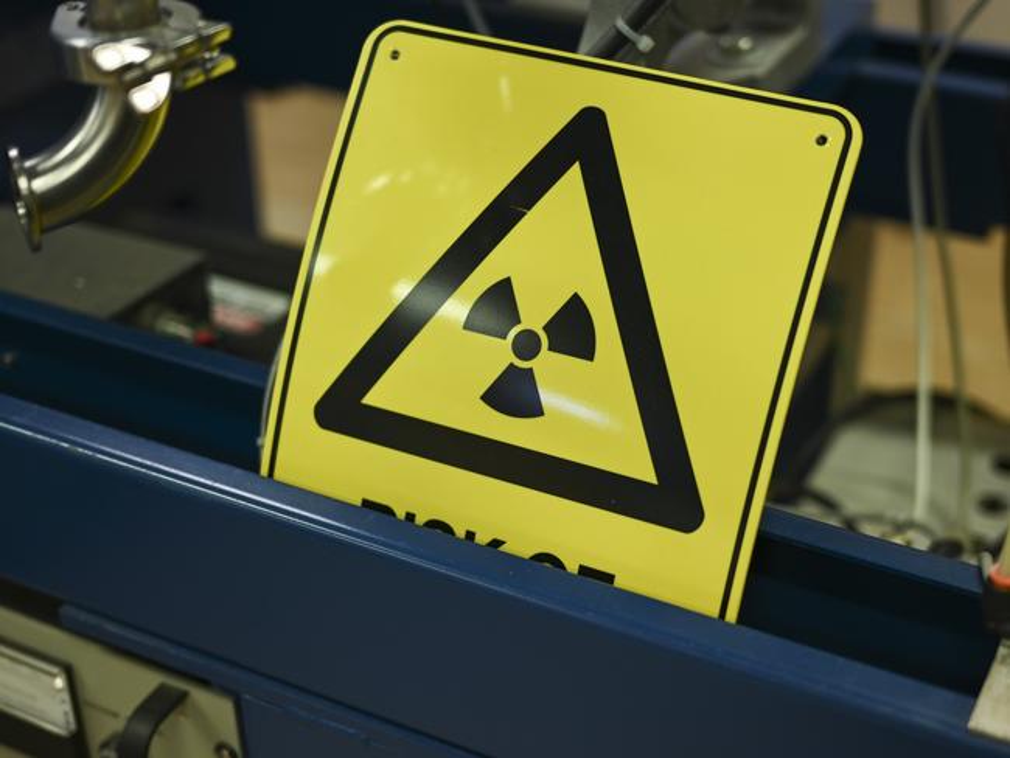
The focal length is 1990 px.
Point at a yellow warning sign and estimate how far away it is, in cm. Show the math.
Pixel: (561, 308)
Opposite edges: (286, 336), (818, 285)
Span in the image = sqrt((818 - 286)**2 + (336 - 285)**2) = 534 px
Real span ~ 24.3 cm
Distance = focal length * real span / span in the image = 1990 * 24.3 / 534 = 90.6 cm
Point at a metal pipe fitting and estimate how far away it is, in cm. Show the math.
Pixel: (83, 163)
Opposite edges: (19, 219), (167, 100)
Span in the image = sqrt((167 - 19)**2 + (219 - 100)**2) = 190 px
Real span ~ 8.8 cm
Distance = focal length * real span / span in the image = 1990 * 8.8 / 190 = 92.2 cm
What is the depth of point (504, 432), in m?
0.90
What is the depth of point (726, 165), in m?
0.89
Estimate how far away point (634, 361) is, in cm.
88.9
